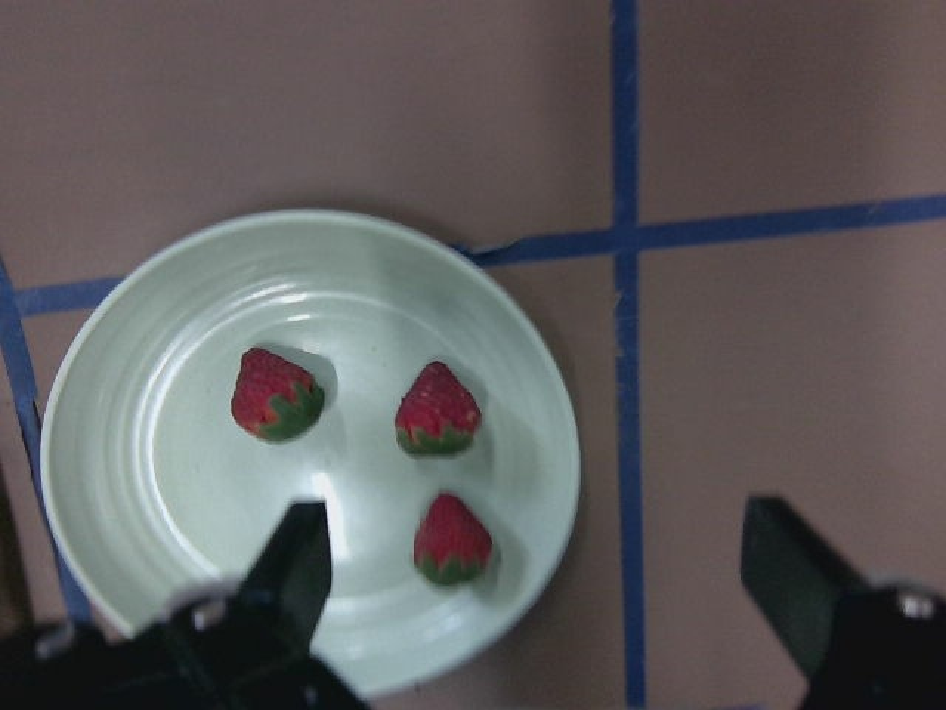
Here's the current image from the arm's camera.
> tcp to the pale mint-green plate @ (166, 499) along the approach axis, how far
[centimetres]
10.6 cm
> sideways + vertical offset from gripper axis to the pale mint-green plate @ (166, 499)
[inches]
5.5 in to the left, 1.7 in down
